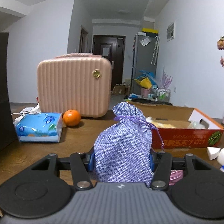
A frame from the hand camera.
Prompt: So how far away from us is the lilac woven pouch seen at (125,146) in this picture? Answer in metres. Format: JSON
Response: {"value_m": 0.12}

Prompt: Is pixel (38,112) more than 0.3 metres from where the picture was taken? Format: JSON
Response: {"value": true}

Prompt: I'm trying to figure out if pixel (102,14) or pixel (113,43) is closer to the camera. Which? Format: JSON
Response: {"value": "pixel (102,14)"}

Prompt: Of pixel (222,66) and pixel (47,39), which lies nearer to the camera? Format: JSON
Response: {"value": "pixel (222,66)"}

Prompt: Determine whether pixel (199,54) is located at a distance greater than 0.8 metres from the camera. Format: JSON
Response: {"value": true}

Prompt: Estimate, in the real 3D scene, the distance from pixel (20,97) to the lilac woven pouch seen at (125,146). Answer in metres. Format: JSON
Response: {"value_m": 3.60}

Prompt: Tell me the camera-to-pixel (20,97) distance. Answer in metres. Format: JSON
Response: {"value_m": 2.74}

